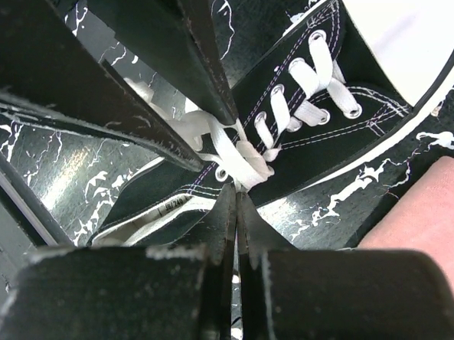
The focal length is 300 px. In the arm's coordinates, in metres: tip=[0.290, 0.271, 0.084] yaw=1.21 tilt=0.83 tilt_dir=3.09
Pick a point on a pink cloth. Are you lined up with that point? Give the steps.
Pink cloth: pixel (435, 220)
Going straight down, the gripper lands at: (259, 184)
Gap right in the picture ≈ 0.099 m
Gap up in the picture ≈ -0.017 m
Picture right, in the arm's axes = (cos(yaw), sin(yaw)) = (cos(1.21), sin(1.21)) = (0.353, 0.936)
Picture up, in the arm's axes = (-sin(yaw), cos(yaw)) = (-0.936, 0.353)
Move = gap right * picture right + gap up * picture up = 0.099 * (0.353, 0.936) + (-0.017) * (-0.936, 0.353) = (0.051, 0.087) m
Target = tip + move = (0.290, 0.271) + (0.051, 0.087) = (0.341, 0.358) m
Length of the move = sqrt(0.051^2 + 0.087^2) = 0.101 m
Lined up (within 0.02 m)? 0.101 >= 0.02, so no
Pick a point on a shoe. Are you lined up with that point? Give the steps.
Shoe: pixel (365, 64)
Going straight down, the gripper lands at: (259, 184)
Gap right in the picture ≈ 0.059 m
Gap up in the picture ≈ 0.066 m
Picture right, in the arm's axes = (cos(yaw), sin(yaw)) = (cos(1.21), sin(1.21)) = (0.353, 0.936)
Picture up, in the arm's axes = (-sin(yaw), cos(yaw)) = (-0.936, 0.353)
Move = gap right * picture right + gap up * picture up = 0.059 * (0.353, 0.936) + 0.066 * (-0.936, 0.353) = (-0.041, 0.079) m
Target = tip + move = (0.290, 0.271) + (-0.041, 0.079) = (0.249, 0.350) m
Length of the move = sqrt((-0.041)^2 + 0.079^2) = 0.089 m
Lined up (within 0.02 m)? 0.089 >= 0.02, so no
